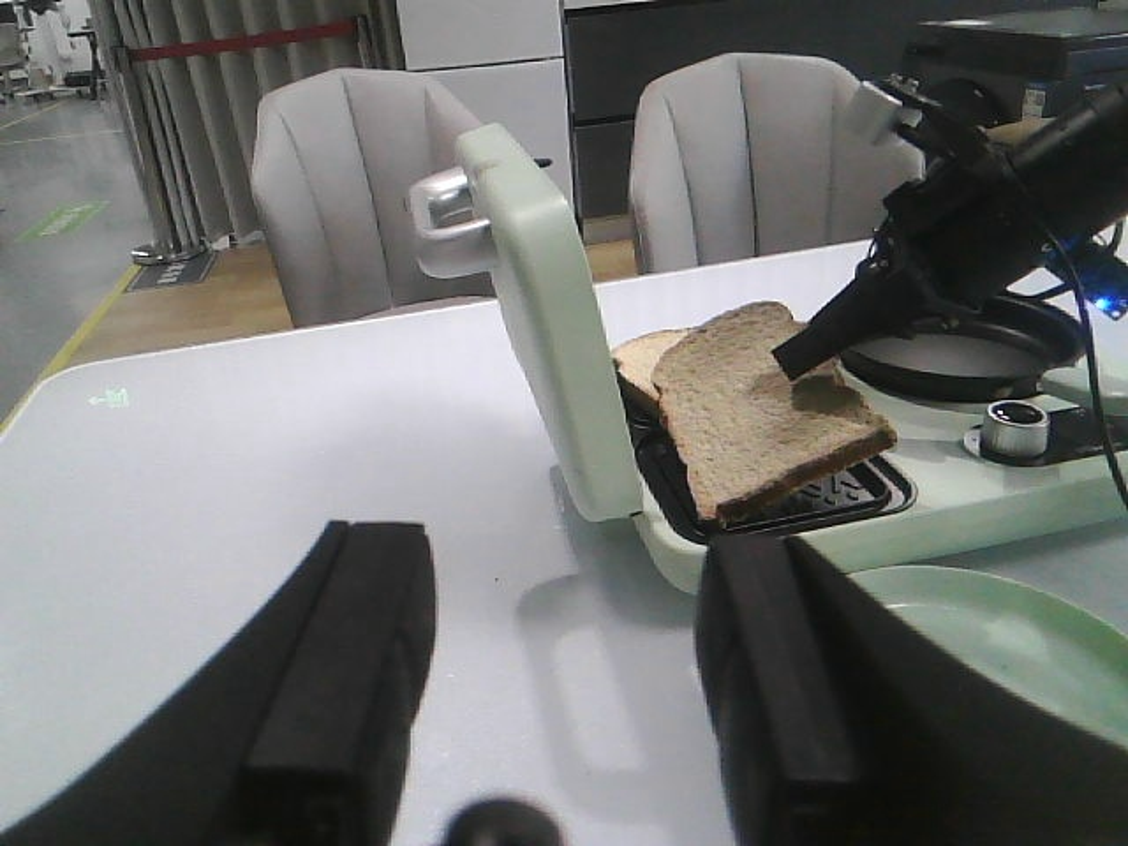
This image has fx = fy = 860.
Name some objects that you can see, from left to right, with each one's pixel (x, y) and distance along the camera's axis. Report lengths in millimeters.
gray chair: [339, 152]; 1658 mm
gray chair: [734, 155]; 1433 mm
light green breakfast machine: [933, 496]; 463 mm
black frying pan: [1003, 351]; 613 mm
light green plate: [1044, 649]; 430 mm

